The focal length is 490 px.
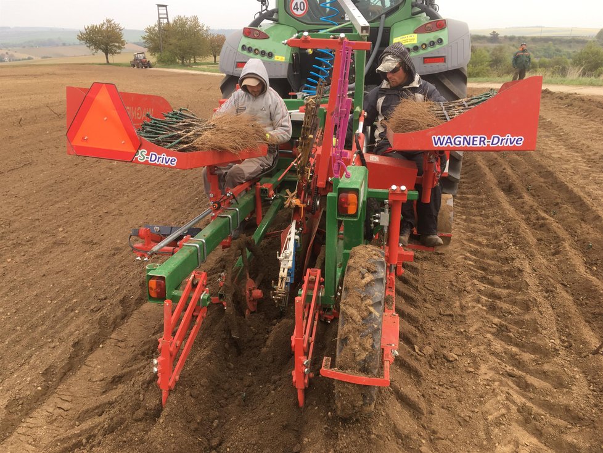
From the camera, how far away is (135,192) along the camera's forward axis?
646 centimetres

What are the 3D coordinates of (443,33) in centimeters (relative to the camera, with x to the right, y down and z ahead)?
(144, -196, 502)

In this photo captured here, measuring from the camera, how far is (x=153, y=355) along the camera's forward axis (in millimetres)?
3213

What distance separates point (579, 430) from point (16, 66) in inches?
1320

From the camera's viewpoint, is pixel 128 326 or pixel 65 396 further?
pixel 128 326

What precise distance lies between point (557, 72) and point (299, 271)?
957 inches

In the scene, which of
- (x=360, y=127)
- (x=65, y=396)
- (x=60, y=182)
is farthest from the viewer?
(x=60, y=182)

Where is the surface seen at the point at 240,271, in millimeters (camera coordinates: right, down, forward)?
(-413, 305, 3322)

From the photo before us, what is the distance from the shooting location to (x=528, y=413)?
2.68 meters

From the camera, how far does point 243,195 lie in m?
3.87

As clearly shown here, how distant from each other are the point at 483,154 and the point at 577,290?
14.7 feet

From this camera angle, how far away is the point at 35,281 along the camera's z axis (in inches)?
167

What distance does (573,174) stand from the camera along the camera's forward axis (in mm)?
6414

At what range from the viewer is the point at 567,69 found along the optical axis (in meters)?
24.2

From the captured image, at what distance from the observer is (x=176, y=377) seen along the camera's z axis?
2570mm

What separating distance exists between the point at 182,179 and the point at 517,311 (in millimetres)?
4873

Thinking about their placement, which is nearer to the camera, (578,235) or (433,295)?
(433,295)

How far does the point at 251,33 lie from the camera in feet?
17.7

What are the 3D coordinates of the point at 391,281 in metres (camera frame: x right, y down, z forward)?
(0.54, 0.33, 2.95)

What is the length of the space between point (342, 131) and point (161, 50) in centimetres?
4972

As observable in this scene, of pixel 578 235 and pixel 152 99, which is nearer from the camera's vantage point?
pixel 152 99

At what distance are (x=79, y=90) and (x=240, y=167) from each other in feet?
4.19

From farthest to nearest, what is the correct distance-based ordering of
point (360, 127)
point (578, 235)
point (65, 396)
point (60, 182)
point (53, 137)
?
1. point (53, 137)
2. point (60, 182)
3. point (578, 235)
4. point (360, 127)
5. point (65, 396)
